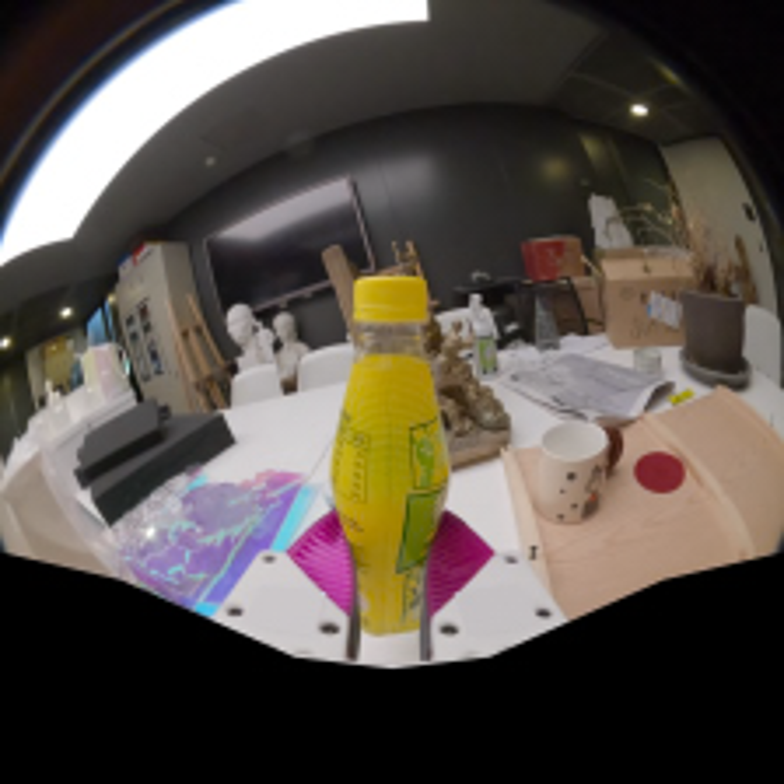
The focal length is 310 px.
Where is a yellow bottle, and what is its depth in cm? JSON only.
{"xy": [390, 460], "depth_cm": 10.0}
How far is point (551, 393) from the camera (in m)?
0.59
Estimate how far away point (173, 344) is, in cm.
225.5
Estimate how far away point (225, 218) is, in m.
2.26
